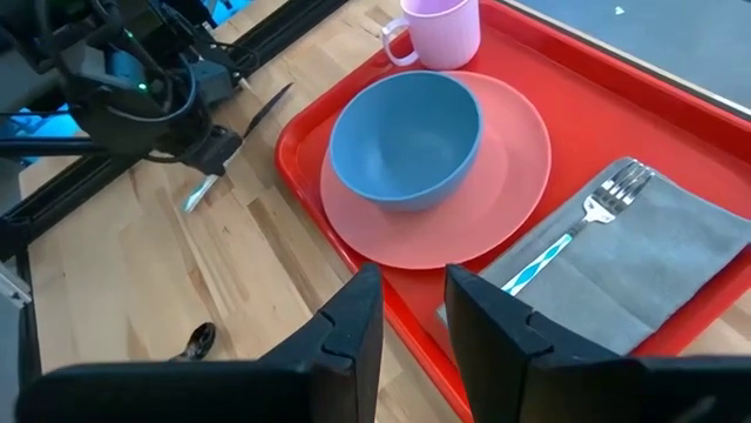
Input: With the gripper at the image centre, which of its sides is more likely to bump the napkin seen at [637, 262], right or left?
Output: Right.
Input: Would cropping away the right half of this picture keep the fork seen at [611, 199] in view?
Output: No.
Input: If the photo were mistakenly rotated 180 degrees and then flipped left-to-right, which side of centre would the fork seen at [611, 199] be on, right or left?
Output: Right.
